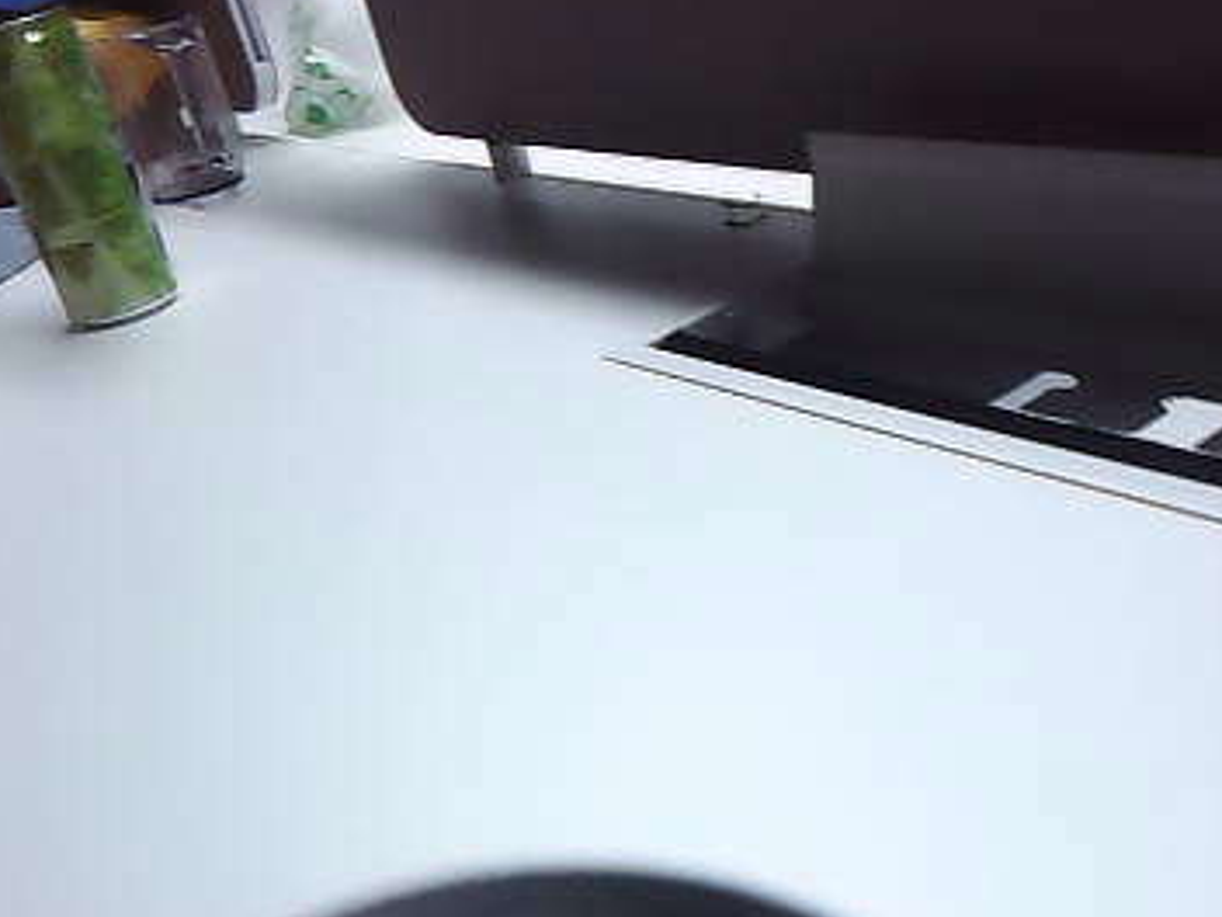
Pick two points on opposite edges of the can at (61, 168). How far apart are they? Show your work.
Actual span: about 5.2 cm
Edges: (15, 187), (118, 145)
Span in pixels = sqrt((118 - 15)^2 + (187 - 145)^2) = 111 px
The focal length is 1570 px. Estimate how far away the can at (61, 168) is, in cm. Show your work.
Distance from the camera = focal length * actual span / span in pixels = 1570 * 5.2 / 111 = 73.5 cm
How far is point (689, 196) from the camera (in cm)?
78.3
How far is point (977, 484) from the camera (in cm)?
45.2
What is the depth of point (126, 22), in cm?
104.0
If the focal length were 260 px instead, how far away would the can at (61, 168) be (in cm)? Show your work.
Distance from the camera = focal length * actual span / span in pixels = 260 * 5.2 / 111 = 12.2 cm
